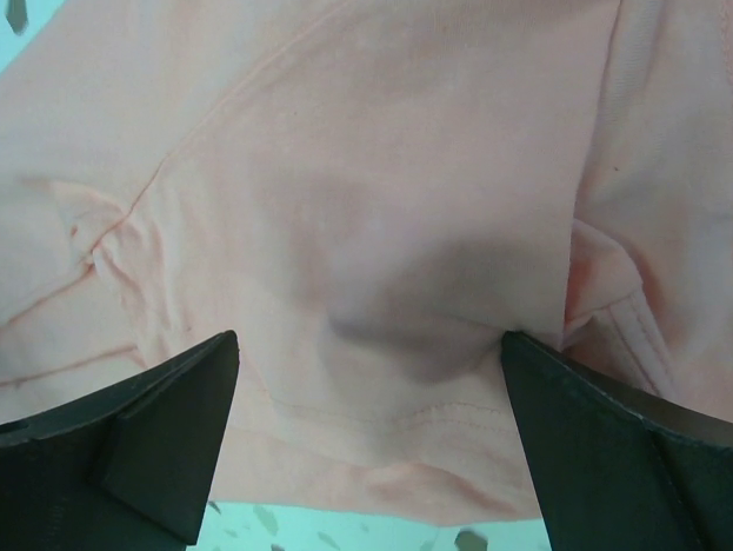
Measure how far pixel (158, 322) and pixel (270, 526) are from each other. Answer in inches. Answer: about 5.1 in
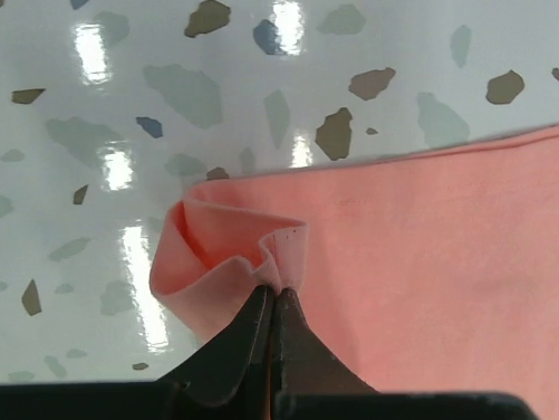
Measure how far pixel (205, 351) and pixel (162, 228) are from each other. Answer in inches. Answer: about 4.4 in
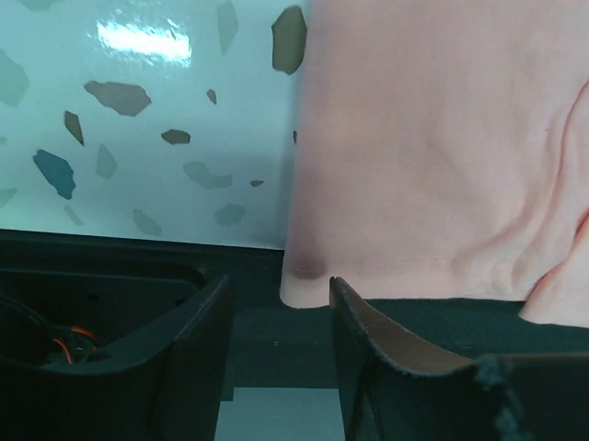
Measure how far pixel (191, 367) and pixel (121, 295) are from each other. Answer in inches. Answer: about 4.0 in
